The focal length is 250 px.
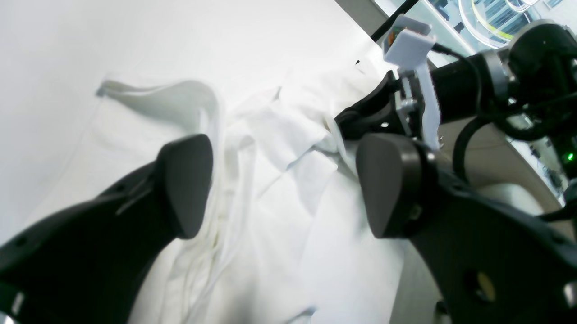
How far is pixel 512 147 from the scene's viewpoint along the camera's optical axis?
46.37 inches

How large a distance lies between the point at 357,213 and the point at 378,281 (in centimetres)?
7.1

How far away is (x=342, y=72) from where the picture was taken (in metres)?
0.357

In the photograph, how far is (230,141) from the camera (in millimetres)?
228

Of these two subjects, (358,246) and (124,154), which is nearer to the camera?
(124,154)

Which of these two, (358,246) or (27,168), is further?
(358,246)

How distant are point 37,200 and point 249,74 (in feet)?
0.692

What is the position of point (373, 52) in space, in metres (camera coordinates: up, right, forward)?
(0.197, 0.141, 0.429)

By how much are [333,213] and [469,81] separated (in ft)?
0.588

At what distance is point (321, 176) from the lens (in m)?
0.262

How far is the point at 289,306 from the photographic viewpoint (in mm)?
201

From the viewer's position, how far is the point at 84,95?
19.1 cm

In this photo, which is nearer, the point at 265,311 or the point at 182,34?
the point at 265,311

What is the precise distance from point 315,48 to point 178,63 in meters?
0.198

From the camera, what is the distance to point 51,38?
19.6 cm

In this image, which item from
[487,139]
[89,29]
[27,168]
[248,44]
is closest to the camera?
[27,168]

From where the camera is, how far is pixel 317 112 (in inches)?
11.32

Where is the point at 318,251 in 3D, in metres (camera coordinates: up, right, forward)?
(-0.083, 0.024, 0.234)

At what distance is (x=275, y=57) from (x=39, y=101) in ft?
0.751

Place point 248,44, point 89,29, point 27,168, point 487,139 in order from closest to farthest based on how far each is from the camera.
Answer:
point 27,168 < point 89,29 < point 248,44 < point 487,139

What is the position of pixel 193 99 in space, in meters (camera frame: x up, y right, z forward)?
(0.055, -0.085, 0.207)

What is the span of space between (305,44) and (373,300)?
0.331m

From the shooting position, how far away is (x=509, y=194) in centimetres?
116.0
